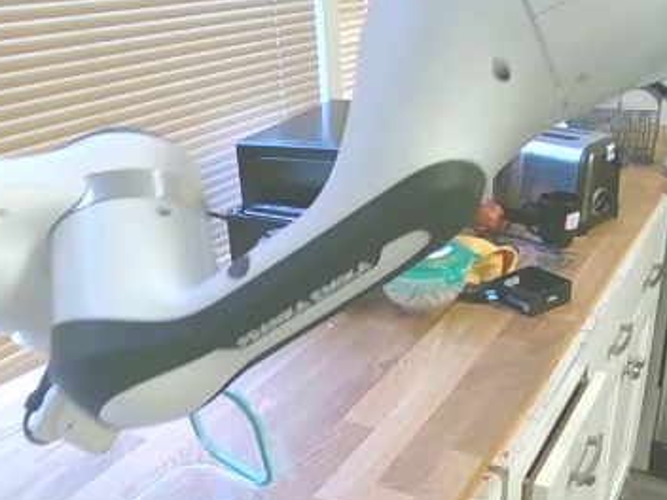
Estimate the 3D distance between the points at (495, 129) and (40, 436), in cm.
40.7
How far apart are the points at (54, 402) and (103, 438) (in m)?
0.064
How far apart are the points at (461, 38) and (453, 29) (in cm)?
0.5
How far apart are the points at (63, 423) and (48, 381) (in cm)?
3.5
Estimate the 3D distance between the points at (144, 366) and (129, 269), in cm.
5.5
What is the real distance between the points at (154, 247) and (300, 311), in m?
0.094
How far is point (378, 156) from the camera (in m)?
0.344
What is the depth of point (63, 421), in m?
0.559
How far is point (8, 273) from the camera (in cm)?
42.9
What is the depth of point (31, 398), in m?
0.544
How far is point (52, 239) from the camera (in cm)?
43.4
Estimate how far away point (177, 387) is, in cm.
39.7
